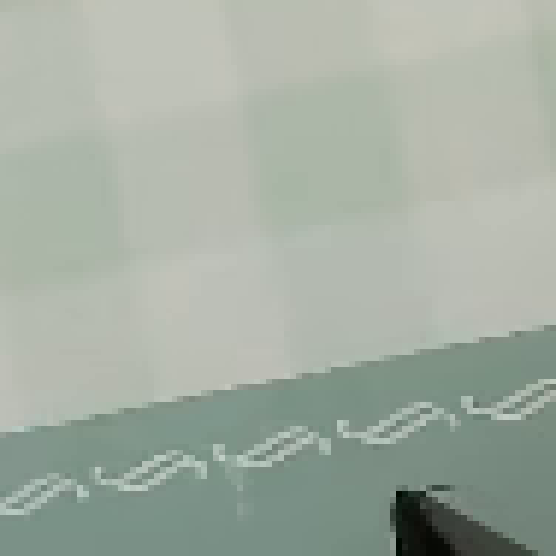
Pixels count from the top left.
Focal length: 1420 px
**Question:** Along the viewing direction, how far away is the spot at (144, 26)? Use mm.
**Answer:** Approx. 393 mm.

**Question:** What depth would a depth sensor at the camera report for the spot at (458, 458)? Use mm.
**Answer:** Approx. 392 mm.

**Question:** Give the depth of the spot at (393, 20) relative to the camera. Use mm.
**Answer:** Approx. 391 mm.

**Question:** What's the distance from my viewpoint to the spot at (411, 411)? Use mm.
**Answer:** Approx. 392 mm.

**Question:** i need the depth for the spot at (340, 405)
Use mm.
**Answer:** Approx. 392 mm.

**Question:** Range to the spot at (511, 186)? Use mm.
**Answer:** Approx. 391 mm.

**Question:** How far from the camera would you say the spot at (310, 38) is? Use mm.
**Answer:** Approx. 392 mm.

